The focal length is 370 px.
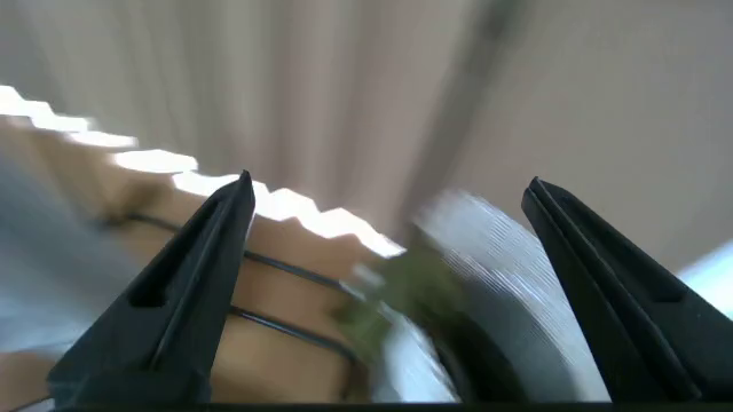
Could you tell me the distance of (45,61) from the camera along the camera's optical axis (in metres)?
0.926

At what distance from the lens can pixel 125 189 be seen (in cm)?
105.0

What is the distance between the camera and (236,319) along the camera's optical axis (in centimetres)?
87.5

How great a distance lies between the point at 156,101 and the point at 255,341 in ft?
2.170

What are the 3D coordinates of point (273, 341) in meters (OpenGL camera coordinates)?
(-0.211, -0.308, -0.856)

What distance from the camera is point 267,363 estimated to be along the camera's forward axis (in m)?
0.824

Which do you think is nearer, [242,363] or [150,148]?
[242,363]

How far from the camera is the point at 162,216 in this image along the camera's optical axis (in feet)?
3.352

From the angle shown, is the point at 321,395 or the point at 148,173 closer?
the point at 321,395

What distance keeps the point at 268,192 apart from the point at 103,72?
19.99 inches

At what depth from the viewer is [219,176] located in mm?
1139

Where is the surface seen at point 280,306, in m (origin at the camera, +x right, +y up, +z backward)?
(-0.207, -0.240, -0.911)

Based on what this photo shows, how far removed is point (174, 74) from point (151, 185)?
13.95 inches

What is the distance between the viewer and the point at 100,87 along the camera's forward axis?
3.166 ft

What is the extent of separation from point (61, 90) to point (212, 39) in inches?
21.49

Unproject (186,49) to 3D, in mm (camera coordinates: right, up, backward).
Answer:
(-401, 356, -828)

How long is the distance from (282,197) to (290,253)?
0.183 m

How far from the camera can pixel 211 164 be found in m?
1.112

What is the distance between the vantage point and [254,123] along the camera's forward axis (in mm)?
955

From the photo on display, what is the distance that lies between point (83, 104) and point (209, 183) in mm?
396
